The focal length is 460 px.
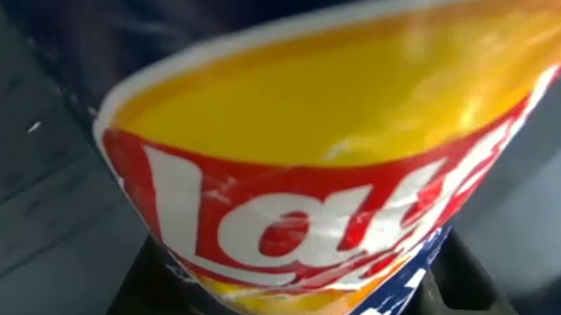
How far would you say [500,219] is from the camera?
0.302 metres

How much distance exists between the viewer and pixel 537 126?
351 millimetres

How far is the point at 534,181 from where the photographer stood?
322mm

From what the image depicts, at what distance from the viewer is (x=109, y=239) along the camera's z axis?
0.293 metres

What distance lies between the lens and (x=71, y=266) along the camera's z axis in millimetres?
280

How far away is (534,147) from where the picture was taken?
0.339 metres

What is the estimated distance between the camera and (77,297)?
10.67 inches

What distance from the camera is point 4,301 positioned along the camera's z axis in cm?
26.4
